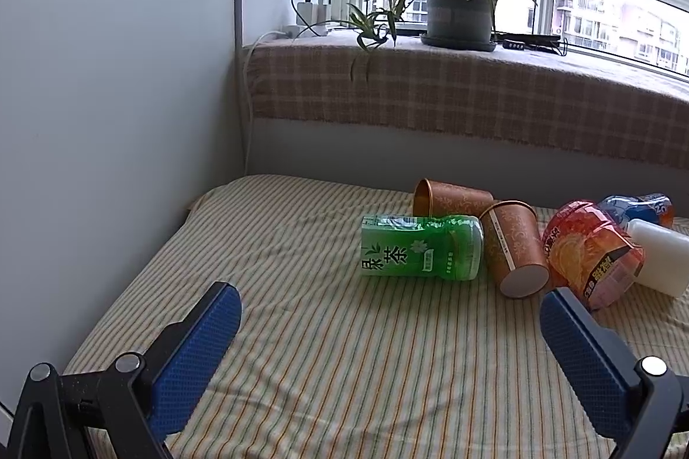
In a photo editor, should I drag the orange paper cup at (514, 245) left or right to bring it horizontally closer to the blue-orange cup at (637, 209)?
=> right
After a horizontal flip of the picture, would the white cup at (664, 248) sit further to the left or right than the potted plant?
=> left
If a scanner moves across this frame left to right, which of the blue-orange cup at (637, 209) or the potted plant gets scanned earlier?
=> the potted plant
If depth keying removed only the more distant of the blue-orange cup at (637, 209) and the potted plant, would the potted plant stay in the picture?
=> no
Pulling the orange paper cup at (514, 245) toward the side edge of the photo it's closest to: left or right?
=> right
Moving the orange paper cup at (514, 245) and the potted plant only sideways so that one eclipses the other as seen from the camera, which does the eclipsing, the potted plant or the orange paper cup at (514, 245)?
=> the orange paper cup
